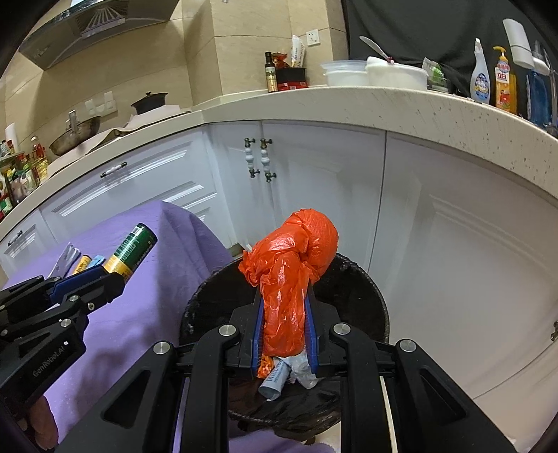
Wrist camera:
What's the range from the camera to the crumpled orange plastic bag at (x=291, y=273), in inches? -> 4.4 in
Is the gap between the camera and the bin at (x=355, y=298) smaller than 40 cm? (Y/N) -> Y
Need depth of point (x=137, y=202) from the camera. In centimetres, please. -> 73.2 cm
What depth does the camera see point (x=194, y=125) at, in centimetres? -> 74.7 cm
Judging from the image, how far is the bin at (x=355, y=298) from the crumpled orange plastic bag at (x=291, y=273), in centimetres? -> 23.3 cm
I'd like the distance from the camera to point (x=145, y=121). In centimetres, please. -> 69.4 cm
